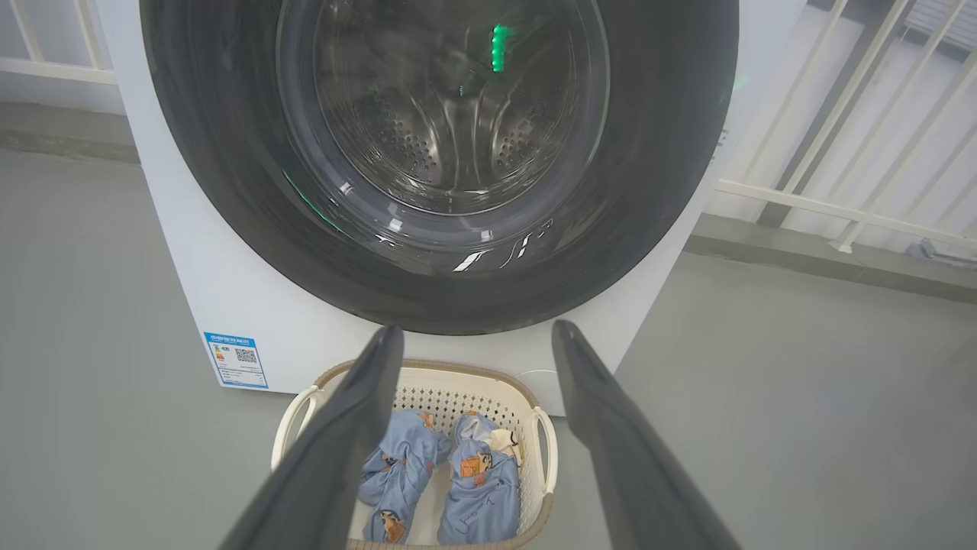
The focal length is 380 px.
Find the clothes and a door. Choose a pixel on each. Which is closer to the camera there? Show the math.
Clothes: pixel (473, 490), depth: about 42.9 cm
Door: pixel (656, 167), depth: about 34.3 cm
Comparison: 34.3 < 42.9
Closer: door
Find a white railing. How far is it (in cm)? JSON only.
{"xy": [840, 207], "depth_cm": 121.3}
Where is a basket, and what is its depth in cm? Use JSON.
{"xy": [534, 413], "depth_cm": 47.0}
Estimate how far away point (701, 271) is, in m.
1.150
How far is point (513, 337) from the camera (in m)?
0.505
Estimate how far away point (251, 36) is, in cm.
29.5
